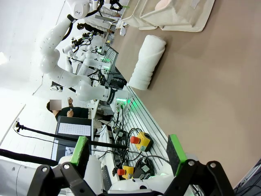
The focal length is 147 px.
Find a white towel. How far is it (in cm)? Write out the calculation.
Pixel: (147, 61)
Endpoints: (135, 88), (158, 36)
Span in the image = √((158 - 135)² + (88 - 36)²) = 57 px
Physical span ≈ 21.9 cm
Depth = focal length · physical span / span in the image = 147 · 21.9 / 57 = 56.5 cm
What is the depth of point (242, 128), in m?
0.215
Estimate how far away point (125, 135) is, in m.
1.020
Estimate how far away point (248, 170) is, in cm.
17.6
